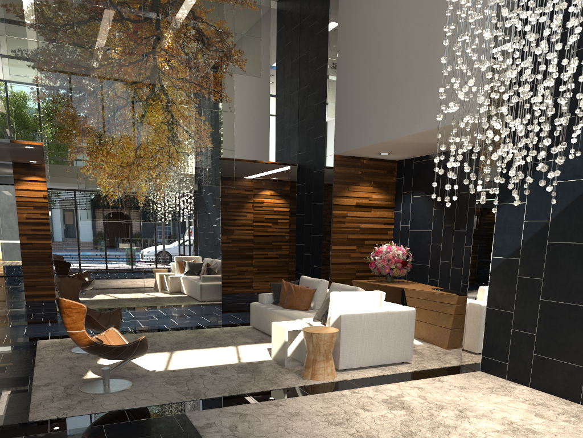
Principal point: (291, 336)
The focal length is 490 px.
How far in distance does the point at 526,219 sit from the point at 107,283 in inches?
253

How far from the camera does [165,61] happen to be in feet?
23.6

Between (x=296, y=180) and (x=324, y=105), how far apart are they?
1529 mm

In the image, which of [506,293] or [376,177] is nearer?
[506,293]

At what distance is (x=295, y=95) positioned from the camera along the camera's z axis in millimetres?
9073

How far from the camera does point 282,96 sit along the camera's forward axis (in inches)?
353

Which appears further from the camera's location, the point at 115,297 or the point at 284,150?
the point at 284,150

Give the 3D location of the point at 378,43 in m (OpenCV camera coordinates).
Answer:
(1.22, -4.10, 6.87)

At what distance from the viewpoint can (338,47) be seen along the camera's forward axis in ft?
25.6

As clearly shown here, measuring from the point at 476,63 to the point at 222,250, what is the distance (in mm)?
9019

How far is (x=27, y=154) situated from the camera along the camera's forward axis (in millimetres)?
8814

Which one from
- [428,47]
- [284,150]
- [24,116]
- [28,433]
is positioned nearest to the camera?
[28,433]

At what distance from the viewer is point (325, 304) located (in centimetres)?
609

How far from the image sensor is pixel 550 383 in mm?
4849

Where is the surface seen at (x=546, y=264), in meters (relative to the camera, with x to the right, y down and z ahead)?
(2.49, -0.70, 4.79)

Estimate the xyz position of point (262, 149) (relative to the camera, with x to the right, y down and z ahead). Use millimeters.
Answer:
(-528, -3434, 9009)

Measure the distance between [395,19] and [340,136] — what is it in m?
1.83

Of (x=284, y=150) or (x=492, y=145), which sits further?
(x=284, y=150)

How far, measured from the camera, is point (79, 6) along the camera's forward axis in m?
6.60

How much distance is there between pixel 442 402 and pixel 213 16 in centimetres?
659

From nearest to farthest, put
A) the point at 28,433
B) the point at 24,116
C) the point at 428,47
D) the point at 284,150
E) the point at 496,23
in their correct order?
the point at 28,433, the point at 496,23, the point at 428,47, the point at 24,116, the point at 284,150

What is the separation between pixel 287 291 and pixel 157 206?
239 centimetres

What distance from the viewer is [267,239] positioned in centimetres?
1247
